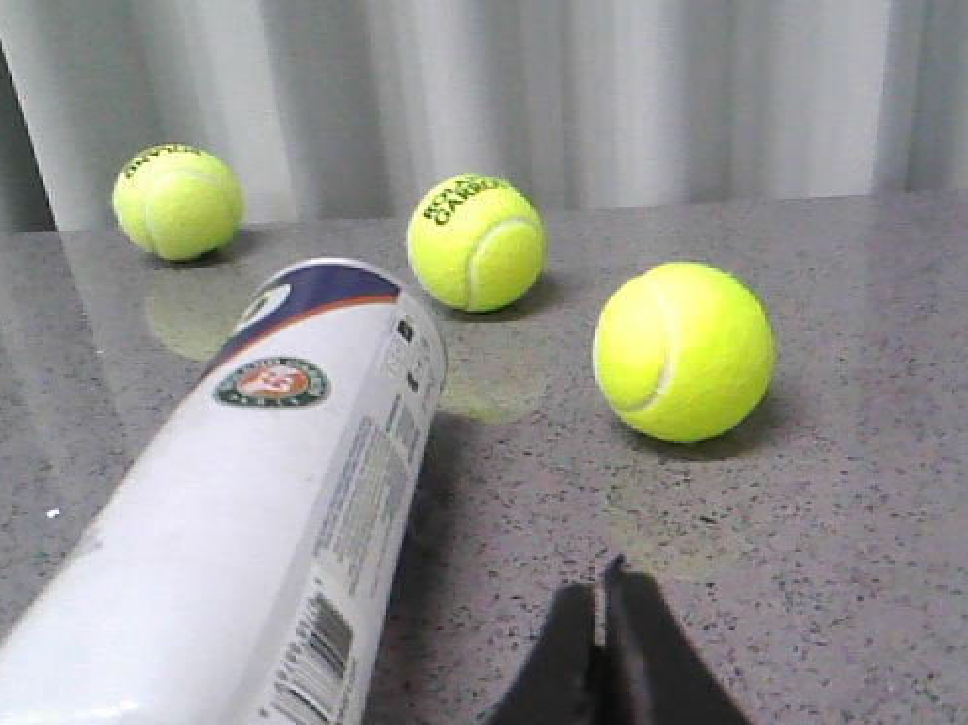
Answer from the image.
[request] If the gripper were to line up with the tennis ball @ (685, 339), would it shift left or right?
[reply] right
[request] would 35 cm of forward travel leave the gripper short of the tennis ball @ (685, 339)
[reply] nope
